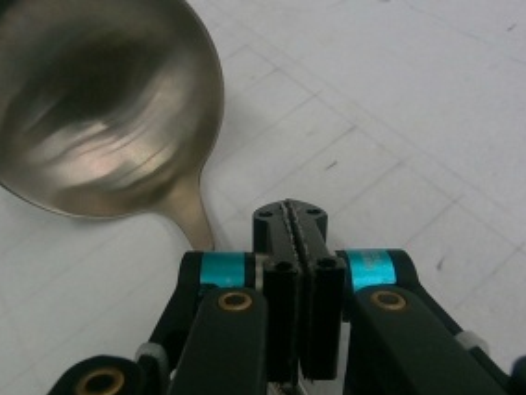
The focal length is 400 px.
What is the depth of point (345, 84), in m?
0.138
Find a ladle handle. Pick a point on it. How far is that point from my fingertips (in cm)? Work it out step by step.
Where the fingertips would meet: pixel (276, 245), depth ≈ 11.2 cm
Ladle handle: pixel (180, 206), depth ≈ 12.2 cm
Forward = object depth - fingertip depth = 12.2 - 11.2 = 1.0 cm
Right of the fingertips ≈ -2.8 cm
Down from the fingertips ≈ -1.1 cm
Straight-line distance = √(forward² + right² + down²) = √(1.0² + (-2.8)² + (-1.1)²) = 3.2 cm
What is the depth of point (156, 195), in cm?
11.5
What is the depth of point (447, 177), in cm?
11.5
